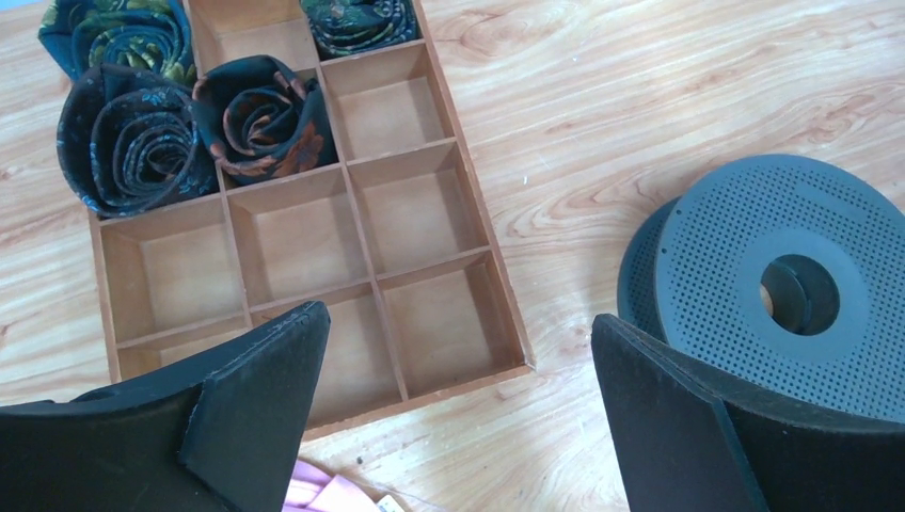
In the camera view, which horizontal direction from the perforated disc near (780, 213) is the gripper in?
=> left
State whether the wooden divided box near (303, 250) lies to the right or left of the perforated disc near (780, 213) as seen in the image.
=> left
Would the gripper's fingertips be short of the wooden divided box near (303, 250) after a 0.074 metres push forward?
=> yep
